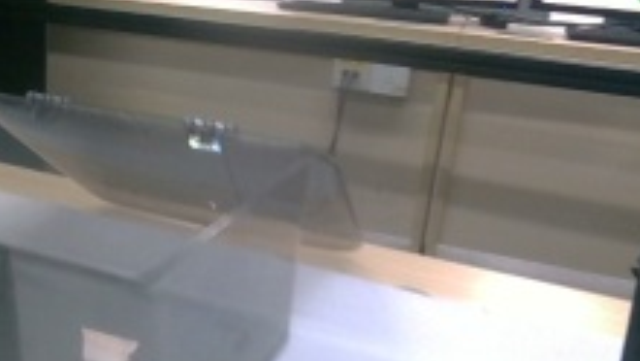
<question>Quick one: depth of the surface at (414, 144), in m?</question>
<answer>1.497 m</answer>
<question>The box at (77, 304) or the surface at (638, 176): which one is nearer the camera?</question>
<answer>the box at (77, 304)</answer>
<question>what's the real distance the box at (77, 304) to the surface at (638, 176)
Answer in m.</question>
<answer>1.439 m</answer>
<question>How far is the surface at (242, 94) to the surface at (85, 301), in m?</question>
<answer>1.420 m</answer>
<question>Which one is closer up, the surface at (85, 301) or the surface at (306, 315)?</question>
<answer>the surface at (85, 301)</answer>
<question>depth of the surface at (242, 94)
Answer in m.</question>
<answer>1.562 m</answer>
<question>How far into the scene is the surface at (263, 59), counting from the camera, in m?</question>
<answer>1.521 m</answer>
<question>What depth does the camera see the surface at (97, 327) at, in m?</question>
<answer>0.171 m</answer>
